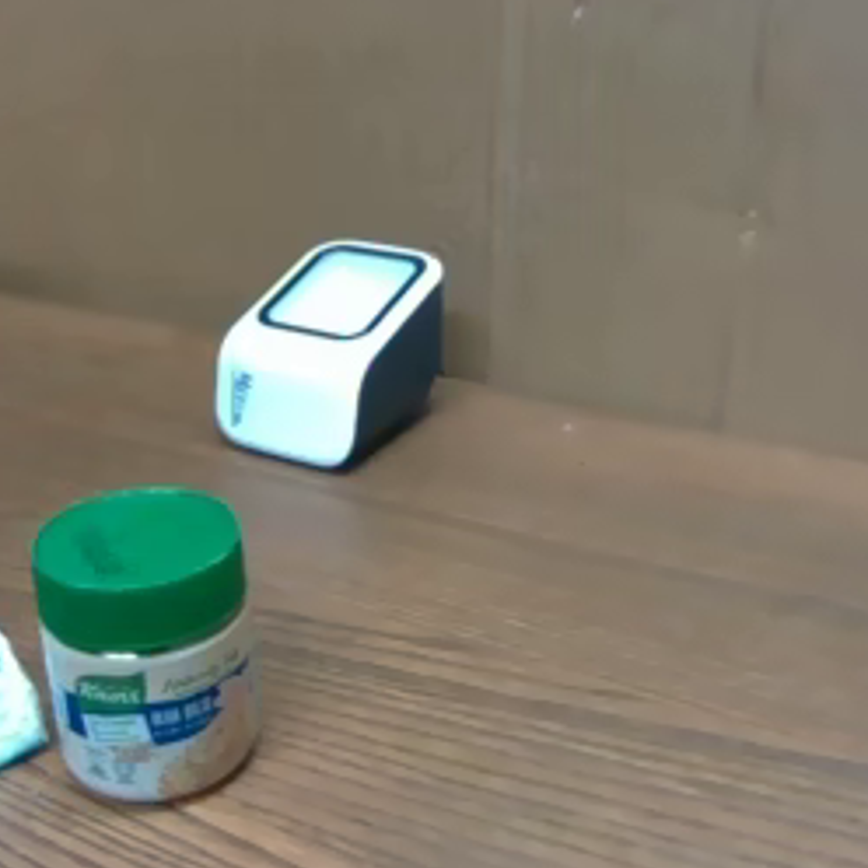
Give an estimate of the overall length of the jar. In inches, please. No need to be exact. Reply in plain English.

The maximum extent of the jar is roughly 4 inches.

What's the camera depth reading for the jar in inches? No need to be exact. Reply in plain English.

Relative to the camera, the jar sits at a depth of 14 inches.

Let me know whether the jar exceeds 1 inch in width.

yes

